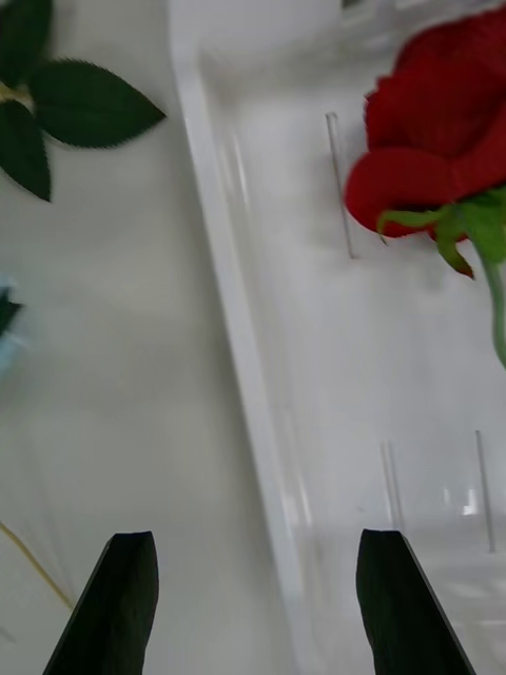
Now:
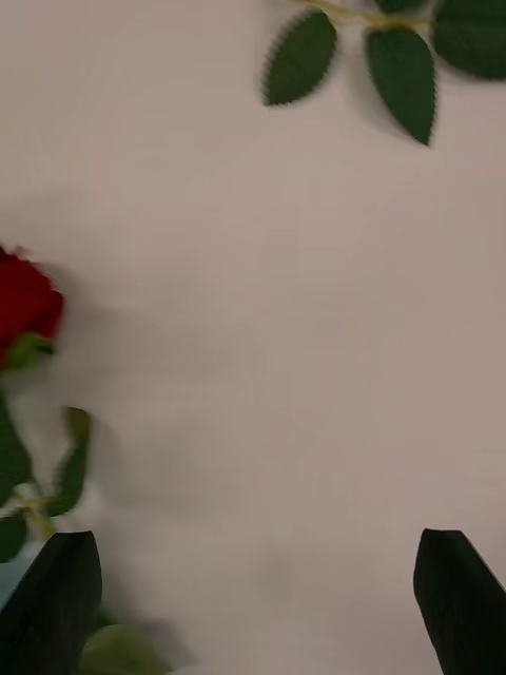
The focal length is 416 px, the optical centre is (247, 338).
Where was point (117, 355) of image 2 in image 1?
out of view
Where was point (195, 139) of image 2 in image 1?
out of view
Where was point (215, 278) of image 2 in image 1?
out of view
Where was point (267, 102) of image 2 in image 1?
out of view
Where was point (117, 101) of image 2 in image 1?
out of view
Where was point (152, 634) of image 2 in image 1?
out of view
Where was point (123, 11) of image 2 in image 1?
out of view
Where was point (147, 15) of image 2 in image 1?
out of view
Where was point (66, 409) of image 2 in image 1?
out of view
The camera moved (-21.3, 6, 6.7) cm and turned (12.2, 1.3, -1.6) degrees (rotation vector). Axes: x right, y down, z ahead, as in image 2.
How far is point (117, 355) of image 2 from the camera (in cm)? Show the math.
In image 1: out of view, so can't triangulate
Depth ≈ 21.2 cm
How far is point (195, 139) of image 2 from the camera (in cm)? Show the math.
In image 1: out of view, so can't triangulate
Depth ≈ 21.3 cm
